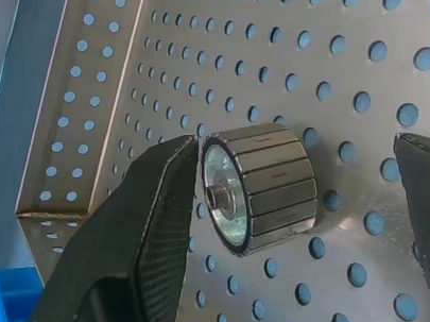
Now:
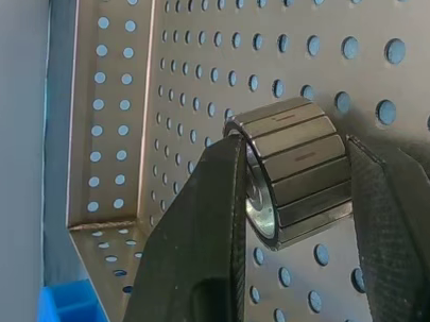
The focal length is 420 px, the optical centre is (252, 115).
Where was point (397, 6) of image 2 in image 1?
[369, 65]
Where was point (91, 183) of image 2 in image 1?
[48, 172]
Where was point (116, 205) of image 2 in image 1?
[69, 198]
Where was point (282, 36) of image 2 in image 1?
[264, 68]
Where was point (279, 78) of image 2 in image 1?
[255, 104]
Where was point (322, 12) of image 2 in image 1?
[303, 55]
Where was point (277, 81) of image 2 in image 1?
[253, 107]
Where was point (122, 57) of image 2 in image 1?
[101, 55]
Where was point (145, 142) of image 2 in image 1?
[109, 140]
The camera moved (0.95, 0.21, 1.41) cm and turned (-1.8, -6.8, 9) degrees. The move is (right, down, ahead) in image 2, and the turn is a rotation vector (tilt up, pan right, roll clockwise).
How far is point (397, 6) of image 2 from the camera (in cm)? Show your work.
Match in image 1: (369, 65)
Lens distortion: small
Without the rotation = (369, 65) rotated by (1.8, 6.8, -9) degrees = (414, 27)
Parallax in y = 27 − 6 = 21 px
Pixels from centre = 27 − 115 = -88 px
Depth = (focal length × move down − pixels from centre × move ahead) / parallax = (420 × 0.21 − (-88) × 1.41) / 21 = (88.2 − (-124.08)) / 21 = 212.28 / 21 = 10.1 cm
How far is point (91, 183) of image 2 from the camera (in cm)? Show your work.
Match in image 1: (48, 172)
Lens distortion: small
Without the rotation = (48, 172) rotated by (1.8, 6.8, -9) degrees = (117, 182)
Parallax in x = 117 − 91 = 26 px
Pixels from centre = 117 − 252 = -135 px
Depth = (focal length × move right − pixels from centre × move ahead) / parallax = (420 × 0.95 − (-135) × 1.41) / 26 = (399 − (-190.35)) / 26 = 589.35 / 26 = 22.7 cm
